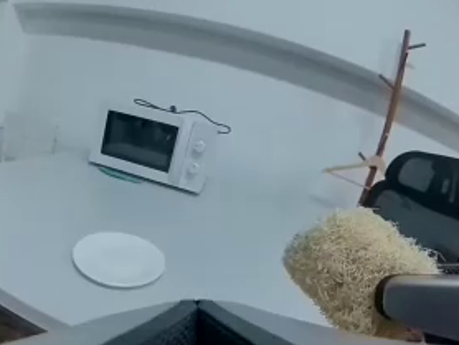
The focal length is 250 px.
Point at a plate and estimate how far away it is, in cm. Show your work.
Position in the image: (114, 259)
Endpoints: (75, 260), (164, 260)
Size in pixels = 164 - 75 = 89 px
Physical size ≈ 14.3 cm
Distance = focal length · physical size / size in pixels = 250 · 14.3 / 89 = 40.2 cm
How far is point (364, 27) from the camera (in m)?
0.94
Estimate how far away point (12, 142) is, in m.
1.10
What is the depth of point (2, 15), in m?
1.09
